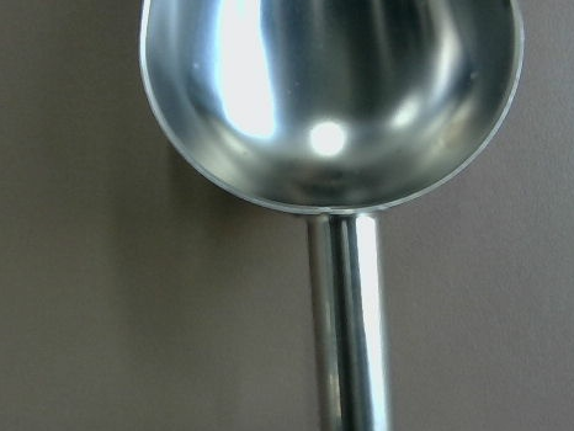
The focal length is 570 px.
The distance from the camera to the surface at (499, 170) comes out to 7 inches.
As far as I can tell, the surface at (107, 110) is 7 inches from the camera.
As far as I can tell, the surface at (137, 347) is 7 inches from the camera.
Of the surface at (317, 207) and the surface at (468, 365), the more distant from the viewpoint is the surface at (468, 365).
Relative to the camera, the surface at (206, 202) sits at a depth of 7 inches.
